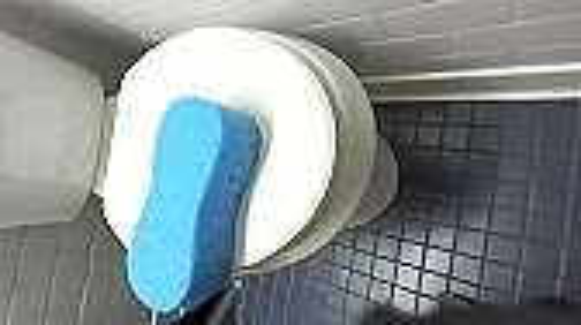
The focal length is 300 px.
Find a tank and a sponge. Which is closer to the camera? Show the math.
Tank: pixel (46, 129), depth ~ 54.2 cm
Sponge: pixel (195, 202), depth ~ 30.8 cm
Compare the depths: 30.8 < 54.2
Closer: sponge
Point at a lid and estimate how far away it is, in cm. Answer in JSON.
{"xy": [285, 112], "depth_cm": 33.8}
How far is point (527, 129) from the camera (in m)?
0.565
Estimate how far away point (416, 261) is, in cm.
64.1
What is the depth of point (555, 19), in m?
0.381
